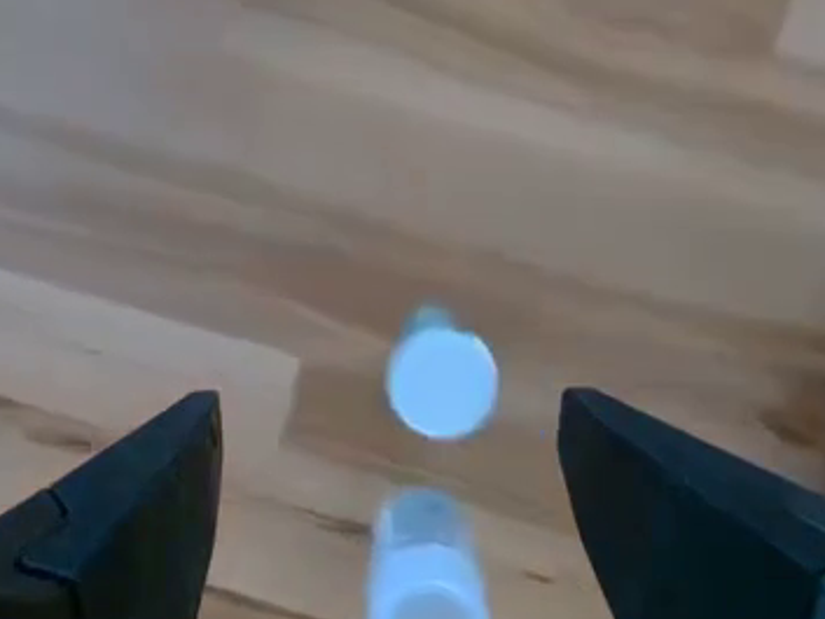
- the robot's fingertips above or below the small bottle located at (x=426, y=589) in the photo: Above
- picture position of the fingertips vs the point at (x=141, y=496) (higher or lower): Higher
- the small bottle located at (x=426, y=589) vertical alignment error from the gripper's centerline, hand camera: Down: 9 centimeters
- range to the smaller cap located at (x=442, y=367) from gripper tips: 8 centimeters
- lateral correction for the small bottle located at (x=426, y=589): Right
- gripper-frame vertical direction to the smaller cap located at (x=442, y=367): Down
